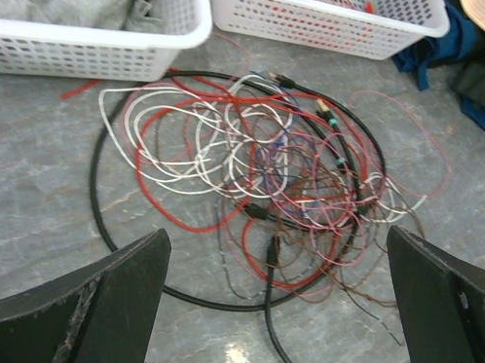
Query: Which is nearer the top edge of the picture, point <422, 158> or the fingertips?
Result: point <422, 158>
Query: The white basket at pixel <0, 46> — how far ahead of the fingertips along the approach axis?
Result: about 21.2 centimetres
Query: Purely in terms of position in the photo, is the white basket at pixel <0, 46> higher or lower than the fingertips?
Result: higher
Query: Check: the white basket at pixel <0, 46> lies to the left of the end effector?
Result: yes
